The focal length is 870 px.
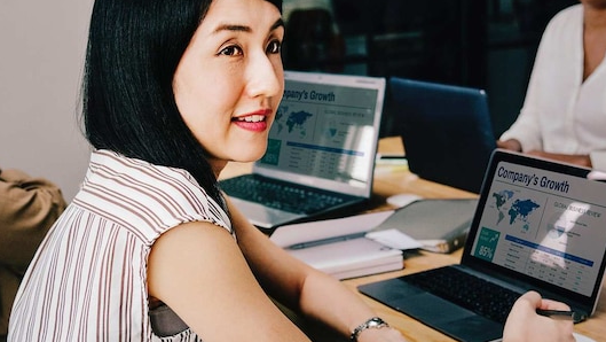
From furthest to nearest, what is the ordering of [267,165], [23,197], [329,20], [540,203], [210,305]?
[329,20], [267,165], [23,197], [540,203], [210,305]

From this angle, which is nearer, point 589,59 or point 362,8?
point 589,59

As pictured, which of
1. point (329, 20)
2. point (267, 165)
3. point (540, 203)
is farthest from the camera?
point (329, 20)

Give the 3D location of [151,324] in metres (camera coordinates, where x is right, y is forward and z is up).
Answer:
(-0.19, 1.07, -0.19)

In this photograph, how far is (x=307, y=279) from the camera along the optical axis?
1.50 m

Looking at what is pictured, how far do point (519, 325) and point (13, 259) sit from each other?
3.33ft

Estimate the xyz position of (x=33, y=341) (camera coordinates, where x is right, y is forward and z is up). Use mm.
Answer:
(-350, 1112, -222)

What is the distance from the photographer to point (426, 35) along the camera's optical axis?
14.7ft

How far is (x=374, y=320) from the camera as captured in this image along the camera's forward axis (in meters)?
1.34

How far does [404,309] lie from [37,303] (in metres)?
0.60

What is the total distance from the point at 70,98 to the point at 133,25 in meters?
2.46

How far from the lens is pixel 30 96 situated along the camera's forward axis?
11.0 ft

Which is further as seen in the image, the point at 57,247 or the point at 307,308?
the point at 307,308

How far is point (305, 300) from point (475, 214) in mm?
349

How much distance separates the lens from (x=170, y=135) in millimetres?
1132

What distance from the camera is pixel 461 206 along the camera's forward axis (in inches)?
75.6

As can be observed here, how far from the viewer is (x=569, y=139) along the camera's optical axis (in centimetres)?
263

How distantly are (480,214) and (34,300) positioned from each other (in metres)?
0.80

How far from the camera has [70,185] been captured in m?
3.52

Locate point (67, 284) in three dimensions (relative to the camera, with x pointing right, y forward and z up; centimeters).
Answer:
(-30, 108, -14)

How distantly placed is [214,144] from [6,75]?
2.39m

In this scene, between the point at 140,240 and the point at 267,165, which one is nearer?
the point at 140,240

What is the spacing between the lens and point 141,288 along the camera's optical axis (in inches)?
40.6
